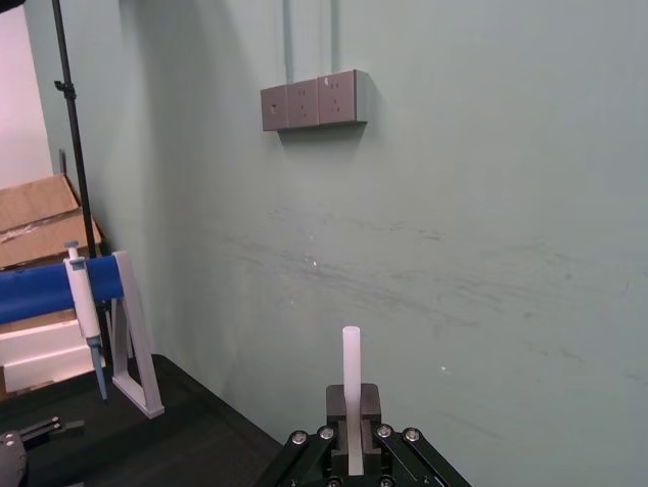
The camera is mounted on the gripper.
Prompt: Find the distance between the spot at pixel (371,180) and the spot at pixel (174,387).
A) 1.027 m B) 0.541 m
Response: B

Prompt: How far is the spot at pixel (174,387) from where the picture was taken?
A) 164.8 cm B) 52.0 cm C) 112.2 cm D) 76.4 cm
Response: D

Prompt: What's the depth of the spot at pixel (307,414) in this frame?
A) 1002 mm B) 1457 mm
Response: A

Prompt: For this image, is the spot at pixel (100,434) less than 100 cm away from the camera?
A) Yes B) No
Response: A

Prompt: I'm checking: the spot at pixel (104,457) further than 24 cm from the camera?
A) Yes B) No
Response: A

